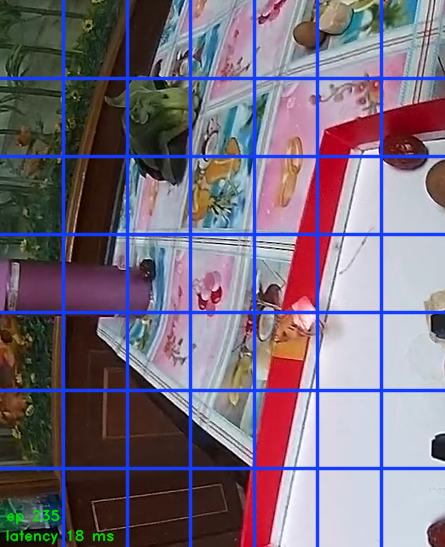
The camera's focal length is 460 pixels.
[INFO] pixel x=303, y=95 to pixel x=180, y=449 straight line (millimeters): 1364
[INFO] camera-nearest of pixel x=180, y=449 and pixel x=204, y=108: pixel x=204, y=108
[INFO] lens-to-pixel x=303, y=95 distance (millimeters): 329
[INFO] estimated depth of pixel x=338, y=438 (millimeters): 227
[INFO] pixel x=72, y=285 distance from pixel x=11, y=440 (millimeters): 1045
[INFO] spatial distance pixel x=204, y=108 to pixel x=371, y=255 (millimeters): 325
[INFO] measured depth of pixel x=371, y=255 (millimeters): 234
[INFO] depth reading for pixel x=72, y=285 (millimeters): 508
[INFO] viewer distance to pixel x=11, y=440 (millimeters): 1288
